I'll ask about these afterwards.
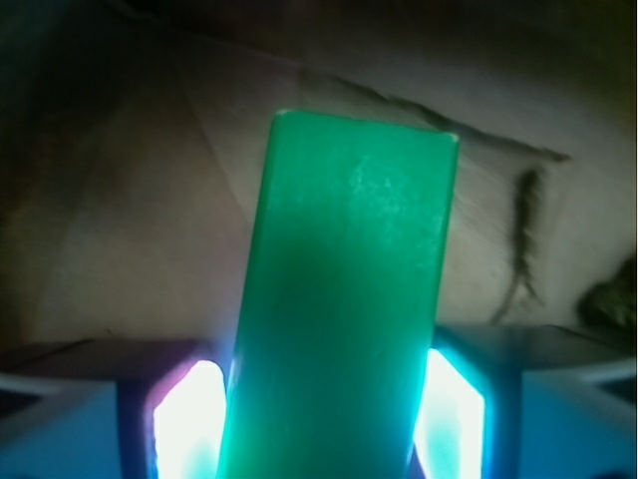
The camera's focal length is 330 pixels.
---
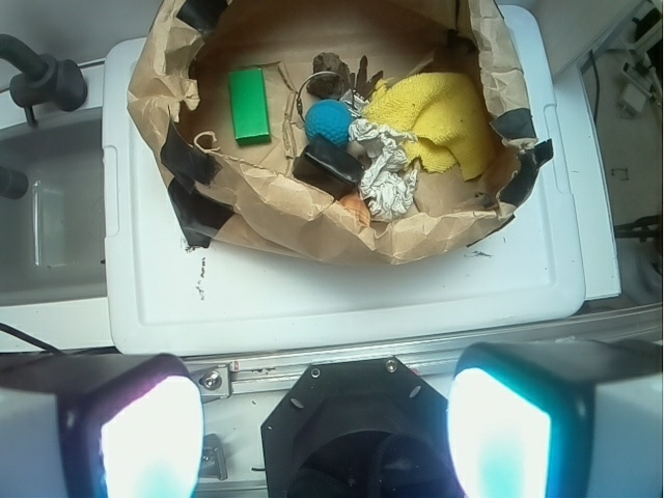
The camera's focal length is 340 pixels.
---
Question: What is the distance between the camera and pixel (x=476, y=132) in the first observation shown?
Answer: 3.3 inches.

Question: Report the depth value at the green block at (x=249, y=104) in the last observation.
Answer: 11.8 inches.

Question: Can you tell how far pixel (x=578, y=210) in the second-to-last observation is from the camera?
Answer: 3.1 inches.

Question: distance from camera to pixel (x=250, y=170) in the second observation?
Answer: 8.0 inches.

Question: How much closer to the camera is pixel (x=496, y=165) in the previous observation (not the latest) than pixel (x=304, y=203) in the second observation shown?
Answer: 4.6 inches.

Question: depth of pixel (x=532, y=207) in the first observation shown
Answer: 3.2 inches.

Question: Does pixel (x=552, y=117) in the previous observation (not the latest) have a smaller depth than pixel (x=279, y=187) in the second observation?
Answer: Yes.

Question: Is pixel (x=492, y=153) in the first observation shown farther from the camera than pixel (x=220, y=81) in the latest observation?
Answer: No.

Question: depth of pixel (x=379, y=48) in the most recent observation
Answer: 12.0 inches.

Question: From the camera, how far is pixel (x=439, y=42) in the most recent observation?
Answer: 11.7 inches.

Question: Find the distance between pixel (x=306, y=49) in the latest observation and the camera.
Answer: 12.1 inches.

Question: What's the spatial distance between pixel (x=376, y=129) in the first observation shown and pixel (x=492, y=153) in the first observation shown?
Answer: 1.5 inches.

